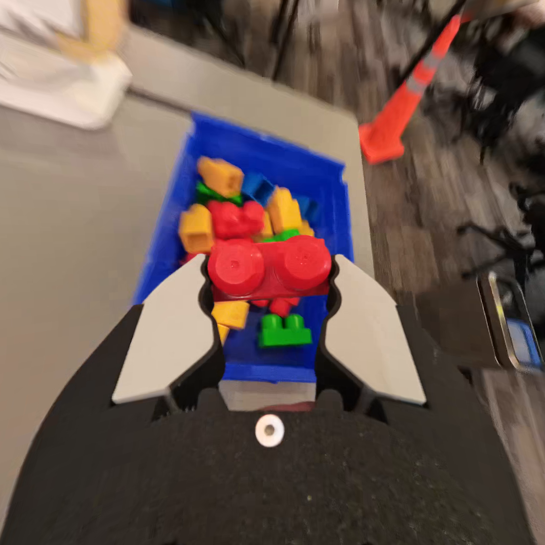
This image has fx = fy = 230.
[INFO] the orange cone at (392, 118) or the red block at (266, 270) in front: The red block
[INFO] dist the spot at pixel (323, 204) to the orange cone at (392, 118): 159.5 cm
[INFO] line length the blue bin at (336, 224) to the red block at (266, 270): 22.6 cm
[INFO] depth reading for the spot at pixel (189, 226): 26.1 cm
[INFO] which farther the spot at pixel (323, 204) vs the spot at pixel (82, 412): The spot at pixel (323, 204)
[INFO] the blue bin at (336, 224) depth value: 31.5 cm
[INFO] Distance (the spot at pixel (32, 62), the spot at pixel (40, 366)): 42.2 cm
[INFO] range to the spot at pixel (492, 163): 230.2 cm
